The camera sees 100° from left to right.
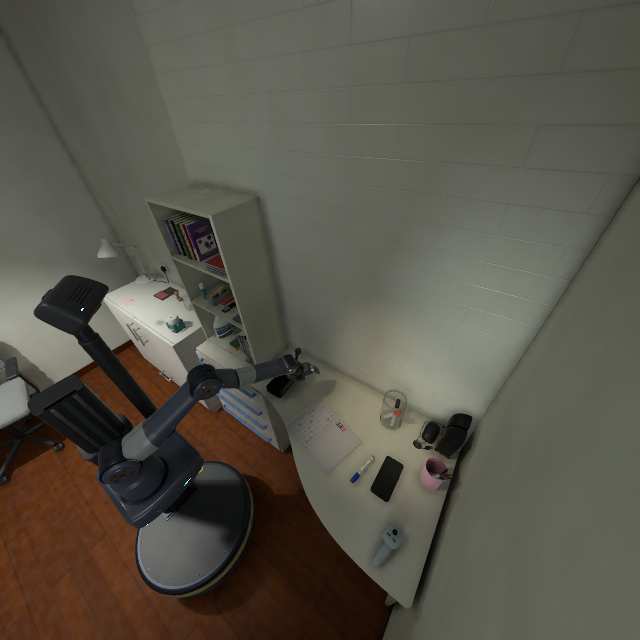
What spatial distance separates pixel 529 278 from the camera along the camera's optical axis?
71.4 centimetres

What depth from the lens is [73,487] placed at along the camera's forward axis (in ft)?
5.94

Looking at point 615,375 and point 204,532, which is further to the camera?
point 204,532

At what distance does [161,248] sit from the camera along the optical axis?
1995 mm

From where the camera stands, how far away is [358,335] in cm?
124.1

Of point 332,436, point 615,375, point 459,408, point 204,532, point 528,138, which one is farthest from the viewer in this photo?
point 204,532

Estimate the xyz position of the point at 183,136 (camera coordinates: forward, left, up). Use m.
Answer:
(1.181, 0.600, 0.806)

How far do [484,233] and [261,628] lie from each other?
1946 mm

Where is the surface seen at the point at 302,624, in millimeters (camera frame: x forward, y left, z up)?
(1297, 84, -1468)

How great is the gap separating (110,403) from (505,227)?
294.3 centimetres

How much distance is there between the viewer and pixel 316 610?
133.0cm

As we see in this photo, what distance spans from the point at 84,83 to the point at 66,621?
2.74 m

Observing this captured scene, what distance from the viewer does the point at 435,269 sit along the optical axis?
851 mm

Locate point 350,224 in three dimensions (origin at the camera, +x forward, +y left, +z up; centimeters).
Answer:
(93.9, -10.6, 33.3)

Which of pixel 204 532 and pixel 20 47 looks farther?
pixel 20 47

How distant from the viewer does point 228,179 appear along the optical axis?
1.17m

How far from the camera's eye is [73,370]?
8.159 feet

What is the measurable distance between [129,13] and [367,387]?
1.82 metres

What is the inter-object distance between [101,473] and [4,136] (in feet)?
7.58

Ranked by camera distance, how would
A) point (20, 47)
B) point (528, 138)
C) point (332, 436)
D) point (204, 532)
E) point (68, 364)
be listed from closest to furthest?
point (528, 138), point (332, 436), point (204, 532), point (20, 47), point (68, 364)

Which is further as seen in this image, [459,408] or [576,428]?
[459,408]

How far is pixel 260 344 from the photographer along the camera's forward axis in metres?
1.47

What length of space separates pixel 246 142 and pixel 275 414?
4.533 feet
